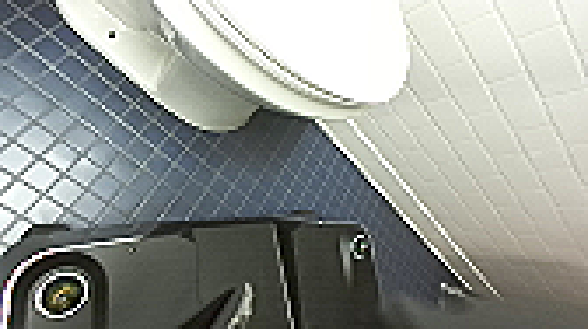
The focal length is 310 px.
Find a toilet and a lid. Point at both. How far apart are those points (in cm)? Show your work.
Toilet: pixel (225, 57), depth ≈ 41.7 cm
Lid: pixel (327, 43), depth ≈ 47.4 cm
Difference in the image plane ≈ 14.8 cm
Depth difference = 47.4 - 41.7 = 5.7 cm
Total distance = √(difference in the image plane² + depth difference²) = √(14.8² + 5.7²) = 15.9 cm
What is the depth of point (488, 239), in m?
1.19
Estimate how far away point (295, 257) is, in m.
0.61
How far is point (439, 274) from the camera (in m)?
1.45
